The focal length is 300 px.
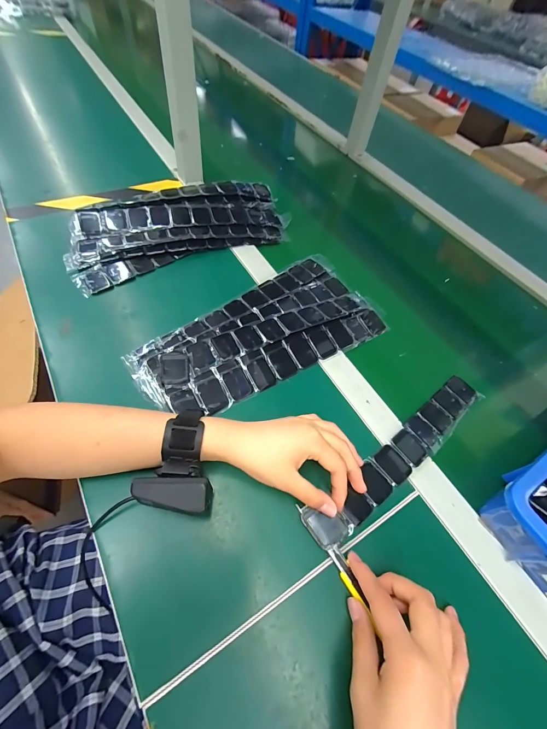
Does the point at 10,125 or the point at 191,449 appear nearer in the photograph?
the point at 191,449

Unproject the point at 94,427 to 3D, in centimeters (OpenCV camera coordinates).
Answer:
(-16.1, 5.7, 27.6)

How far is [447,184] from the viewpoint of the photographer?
75.5cm

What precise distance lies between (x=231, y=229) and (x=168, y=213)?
105 millimetres

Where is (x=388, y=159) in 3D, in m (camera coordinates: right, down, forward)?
(0.303, -0.543, 0.807)

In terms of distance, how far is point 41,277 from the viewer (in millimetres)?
440

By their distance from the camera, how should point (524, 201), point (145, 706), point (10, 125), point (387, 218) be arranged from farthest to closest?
point (387, 218) > point (10, 125) > point (524, 201) > point (145, 706)

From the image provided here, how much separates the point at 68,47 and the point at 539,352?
210.3 centimetres

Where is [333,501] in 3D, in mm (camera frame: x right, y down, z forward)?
(58, 133, 295)

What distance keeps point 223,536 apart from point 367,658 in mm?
147

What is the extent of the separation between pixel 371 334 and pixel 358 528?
0.859ft

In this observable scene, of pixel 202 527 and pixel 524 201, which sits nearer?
pixel 202 527

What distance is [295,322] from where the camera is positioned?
16.61 inches

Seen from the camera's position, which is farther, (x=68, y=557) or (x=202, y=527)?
(x=68, y=557)

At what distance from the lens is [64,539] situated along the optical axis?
15.36 inches

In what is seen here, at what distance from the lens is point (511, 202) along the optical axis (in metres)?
0.70

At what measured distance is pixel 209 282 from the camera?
1.611ft

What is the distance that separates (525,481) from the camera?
281 millimetres

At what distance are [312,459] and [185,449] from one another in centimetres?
11.9

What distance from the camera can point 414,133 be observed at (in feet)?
2.49

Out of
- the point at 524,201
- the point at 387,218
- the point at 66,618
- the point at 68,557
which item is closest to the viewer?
the point at 66,618

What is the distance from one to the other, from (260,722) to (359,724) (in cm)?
7.8

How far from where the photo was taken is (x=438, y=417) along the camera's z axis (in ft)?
1.26
